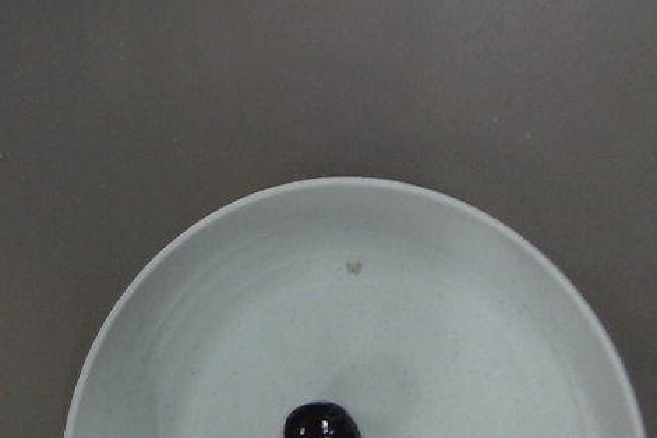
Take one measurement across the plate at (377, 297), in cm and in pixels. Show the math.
True size ≈ 17.6 cm
Edges: (106, 320), (596, 320)
Size in the image = 596 - 106 = 490 px
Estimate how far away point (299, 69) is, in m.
0.285
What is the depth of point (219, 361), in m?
0.257
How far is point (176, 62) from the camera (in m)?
0.292
